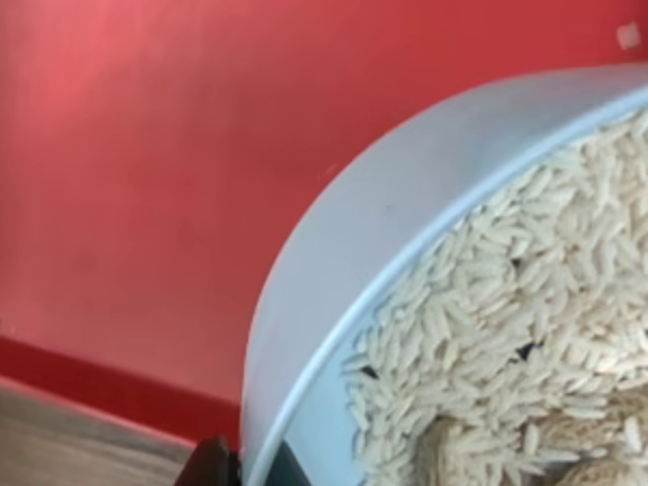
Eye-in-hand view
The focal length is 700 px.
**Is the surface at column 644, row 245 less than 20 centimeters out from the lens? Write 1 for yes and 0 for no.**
1

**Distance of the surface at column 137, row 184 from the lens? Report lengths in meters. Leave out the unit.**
0.241

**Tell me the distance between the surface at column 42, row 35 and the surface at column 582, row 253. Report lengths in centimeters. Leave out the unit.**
19.7

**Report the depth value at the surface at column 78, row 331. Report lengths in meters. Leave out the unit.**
0.257

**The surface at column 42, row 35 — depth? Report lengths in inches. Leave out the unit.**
9.3

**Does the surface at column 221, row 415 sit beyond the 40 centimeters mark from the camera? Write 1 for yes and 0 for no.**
0

